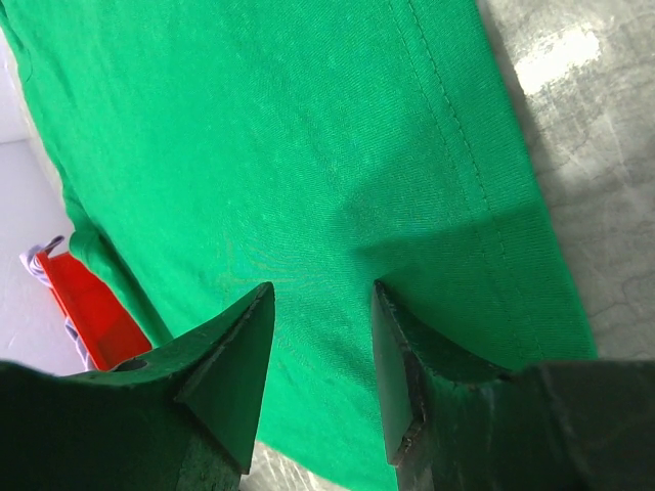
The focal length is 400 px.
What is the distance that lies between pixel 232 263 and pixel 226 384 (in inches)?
6.33

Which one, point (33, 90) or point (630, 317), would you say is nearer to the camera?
point (630, 317)

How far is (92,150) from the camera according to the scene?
0.39 meters

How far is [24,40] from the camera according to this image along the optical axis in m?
0.39

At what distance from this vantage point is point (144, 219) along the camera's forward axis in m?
0.35

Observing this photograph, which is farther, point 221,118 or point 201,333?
point 221,118

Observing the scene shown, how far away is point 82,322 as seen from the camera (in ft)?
1.82

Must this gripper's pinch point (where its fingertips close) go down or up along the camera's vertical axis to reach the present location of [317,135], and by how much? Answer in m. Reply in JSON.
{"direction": "up", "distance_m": 0.056}

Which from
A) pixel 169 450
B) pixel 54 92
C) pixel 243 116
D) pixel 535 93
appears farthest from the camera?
pixel 54 92

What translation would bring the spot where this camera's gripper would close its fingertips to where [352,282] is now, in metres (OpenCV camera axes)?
(0.012, -0.003, 0.011)

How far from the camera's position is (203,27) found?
0.539 feet

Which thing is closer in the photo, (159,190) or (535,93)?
(535,93)

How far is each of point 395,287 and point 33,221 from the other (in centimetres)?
89.8

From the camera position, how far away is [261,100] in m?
0.15

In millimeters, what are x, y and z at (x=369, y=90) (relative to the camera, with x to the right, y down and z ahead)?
(10, -44, 115)

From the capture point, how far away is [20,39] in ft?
1.30

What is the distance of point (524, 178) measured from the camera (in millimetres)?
93

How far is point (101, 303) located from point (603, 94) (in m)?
0.64

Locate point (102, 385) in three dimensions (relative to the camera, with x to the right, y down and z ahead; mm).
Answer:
(-25, 15, 44)

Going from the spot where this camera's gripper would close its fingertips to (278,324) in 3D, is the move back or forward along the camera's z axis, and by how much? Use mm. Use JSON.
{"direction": "forward", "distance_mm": 77}

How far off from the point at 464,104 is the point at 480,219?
0.03 metres

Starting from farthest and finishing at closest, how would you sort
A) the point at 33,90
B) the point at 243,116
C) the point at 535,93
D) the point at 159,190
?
1. the point at 33,90
2. the point at 159,190
3. the point at 243,116
4. the point at 535,93

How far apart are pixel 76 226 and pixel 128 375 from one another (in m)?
0.58

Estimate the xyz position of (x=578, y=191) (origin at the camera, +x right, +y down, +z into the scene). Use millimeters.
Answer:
(53, -11, 87)

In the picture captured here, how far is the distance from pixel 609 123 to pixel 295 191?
0.11 m

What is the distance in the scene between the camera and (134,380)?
0.206 ft

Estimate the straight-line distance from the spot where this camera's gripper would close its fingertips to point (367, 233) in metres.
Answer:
0.03
